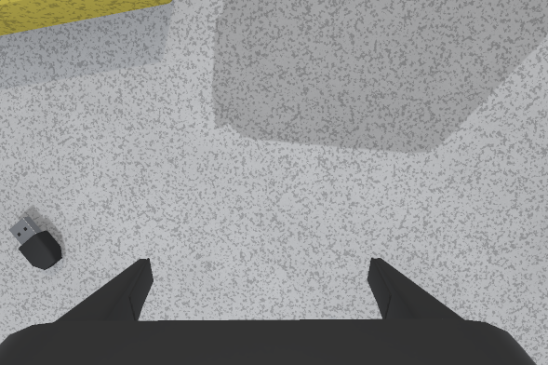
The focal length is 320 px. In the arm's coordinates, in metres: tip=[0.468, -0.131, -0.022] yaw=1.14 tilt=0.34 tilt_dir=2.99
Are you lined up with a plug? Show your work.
Plug: at (36, 244)
Where the gripper would land: (271, 225)
Offset right in the image ≈ -0.130 m
Offset up in the image ≈ -0.011 m
Image right, in the arm's axes = (cos(yaw), sin(yaw)) = (cos(1.14), sin(1.14)) = (0.418, 0.909)
Image up, in the arm's axes = (-sin(yaw), cos(yaw)) = (-0.909, 0.418)
Move = offset right × image right + offset up × image up = -0.130 × (0.418, 0.909) + (-0.011) × (-0.909, 0.418) = (-0.044, -0.123) m
New position = tip + move = (0.468, -0.131) + (-0.044, -0.123) = (0.424, -0.254) m
Distance to move = √((-0.044)² + (-0.123)²) = 0.131 m
Lined up (within 0.02 m)? 0.131 ≥ 0.02, so no
